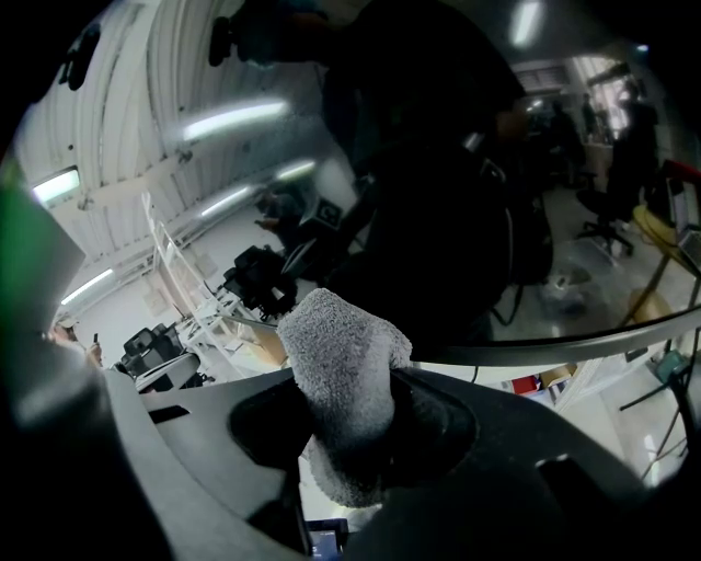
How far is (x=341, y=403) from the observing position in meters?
0.066

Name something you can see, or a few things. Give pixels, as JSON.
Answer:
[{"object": "grey fluffy cloth", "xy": [342, 368]}]

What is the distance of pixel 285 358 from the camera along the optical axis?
2.667 ft

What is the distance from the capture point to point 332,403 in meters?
0.066
